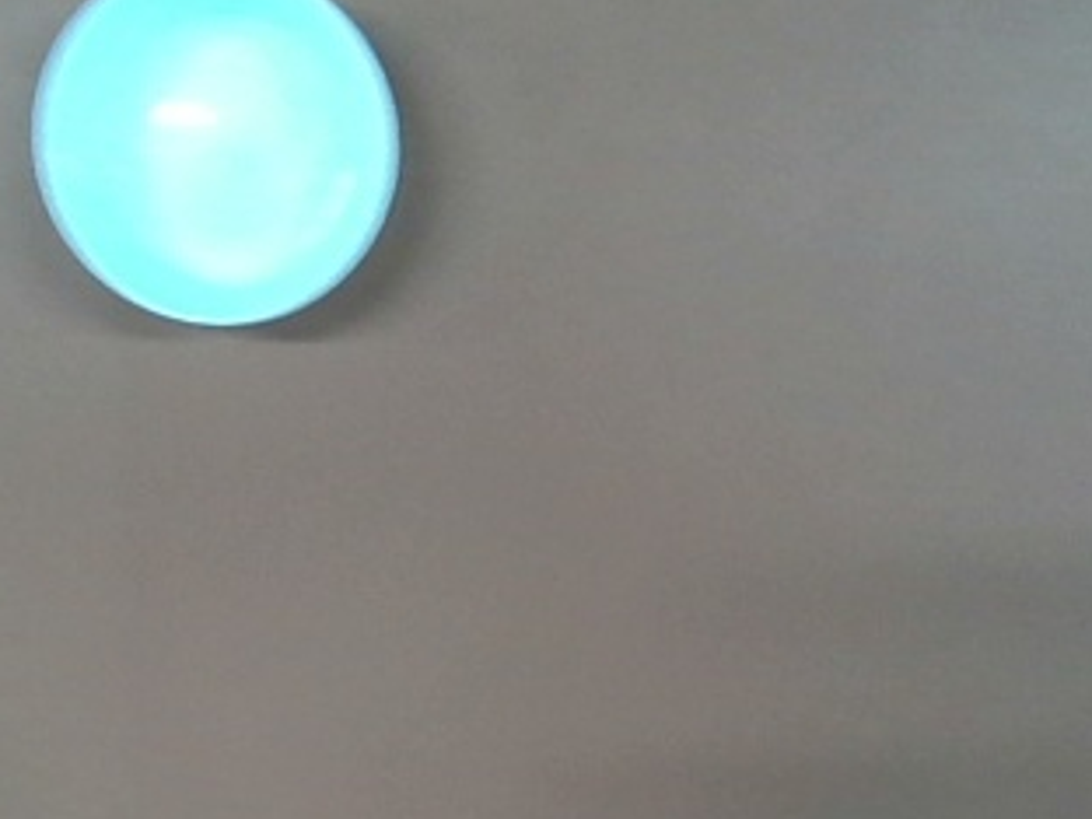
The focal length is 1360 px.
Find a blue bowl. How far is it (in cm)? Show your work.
Pixel: (218, 127)
Edges: (33, 140), (397, 140)
Size in pixels = 397 - 33 = 364 px
Physical size ≈ 12.5 cm
Depth = focal length · physical size / size in pixels = 1360 · 12.5 / 364 = 46.7 cm
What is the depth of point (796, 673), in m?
0.544
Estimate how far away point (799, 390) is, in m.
0.515
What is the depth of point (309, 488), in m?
0.531
